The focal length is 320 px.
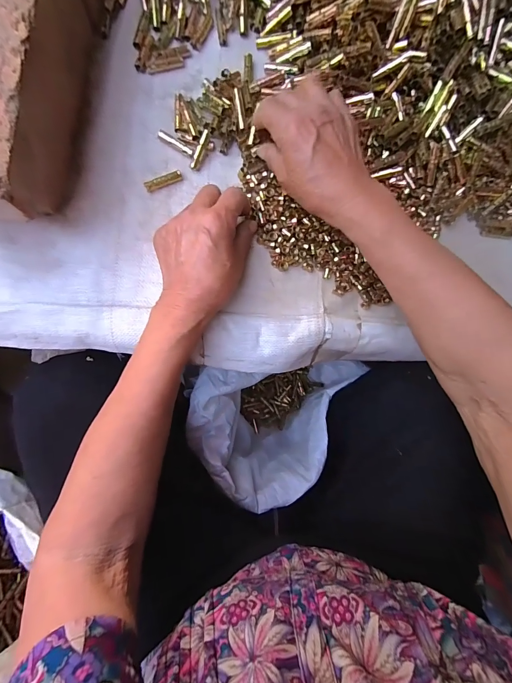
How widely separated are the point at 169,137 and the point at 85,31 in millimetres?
120

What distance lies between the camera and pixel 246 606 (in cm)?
25.3

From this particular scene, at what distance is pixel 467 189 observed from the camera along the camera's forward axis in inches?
14.63

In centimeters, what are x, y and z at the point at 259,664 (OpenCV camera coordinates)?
(0.2, 20.8, 20.5)

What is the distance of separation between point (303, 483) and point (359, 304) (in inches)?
11.50

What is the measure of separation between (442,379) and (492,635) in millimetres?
175

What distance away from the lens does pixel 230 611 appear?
25.3 centimetres

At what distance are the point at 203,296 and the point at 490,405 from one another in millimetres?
248

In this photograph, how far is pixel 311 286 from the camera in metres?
0.34

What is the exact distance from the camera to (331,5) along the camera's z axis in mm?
334

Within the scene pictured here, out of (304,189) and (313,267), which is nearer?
(304,189)

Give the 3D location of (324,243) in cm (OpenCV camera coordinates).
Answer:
(7.3, -10.5, 34.1)

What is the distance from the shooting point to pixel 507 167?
36.1 centimetres

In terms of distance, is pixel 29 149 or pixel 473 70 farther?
pixel 473 70

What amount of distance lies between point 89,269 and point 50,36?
181 millimetres

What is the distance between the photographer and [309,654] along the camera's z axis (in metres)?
0.21

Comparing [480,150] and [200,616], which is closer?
[200,616]

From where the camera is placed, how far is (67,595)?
0.21 m

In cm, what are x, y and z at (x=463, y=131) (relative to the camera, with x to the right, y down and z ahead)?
(23.0, -23.2, 35.3)

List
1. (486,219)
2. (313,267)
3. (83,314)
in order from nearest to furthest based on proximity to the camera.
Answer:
(83,314) < (313,267) < (486,219)

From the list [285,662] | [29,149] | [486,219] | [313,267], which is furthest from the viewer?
[486,219]

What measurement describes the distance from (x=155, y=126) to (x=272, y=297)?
0.732 feet

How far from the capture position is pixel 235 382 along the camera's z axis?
1.502 feet
